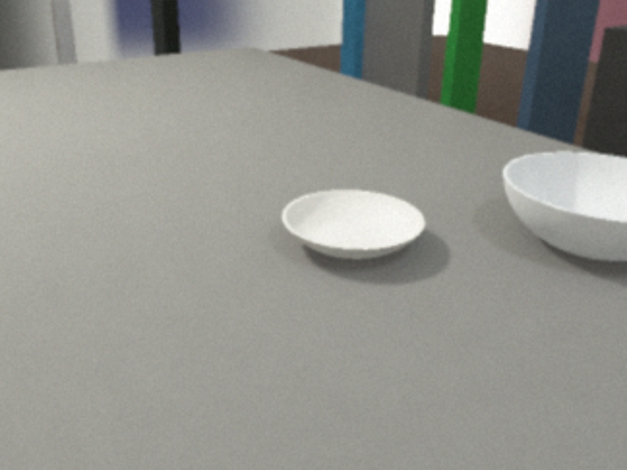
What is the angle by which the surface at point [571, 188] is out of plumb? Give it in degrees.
39
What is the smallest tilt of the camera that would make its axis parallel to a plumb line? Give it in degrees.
64
